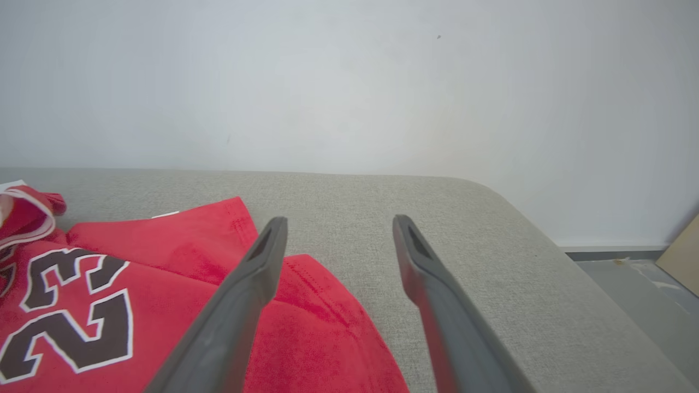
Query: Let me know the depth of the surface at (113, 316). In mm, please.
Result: 165 mm.
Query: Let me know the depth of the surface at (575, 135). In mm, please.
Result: 568 mm.
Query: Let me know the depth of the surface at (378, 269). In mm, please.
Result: 240 mm.
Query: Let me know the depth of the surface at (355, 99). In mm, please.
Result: 498 mm.
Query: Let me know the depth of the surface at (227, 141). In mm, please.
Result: 519 mm.
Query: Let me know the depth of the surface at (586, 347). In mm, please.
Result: 199 mm.
